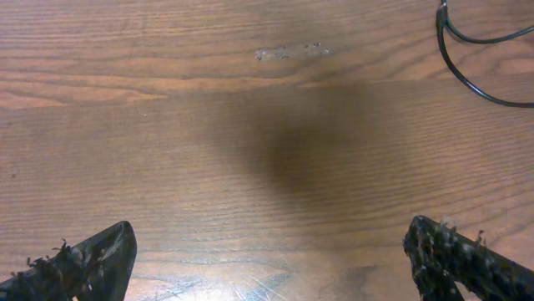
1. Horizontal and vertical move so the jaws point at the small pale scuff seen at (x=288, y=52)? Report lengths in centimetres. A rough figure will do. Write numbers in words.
two centimetres right, four centimetres up
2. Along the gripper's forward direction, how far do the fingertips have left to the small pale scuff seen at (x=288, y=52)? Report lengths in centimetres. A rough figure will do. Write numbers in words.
twenty-five centimetres
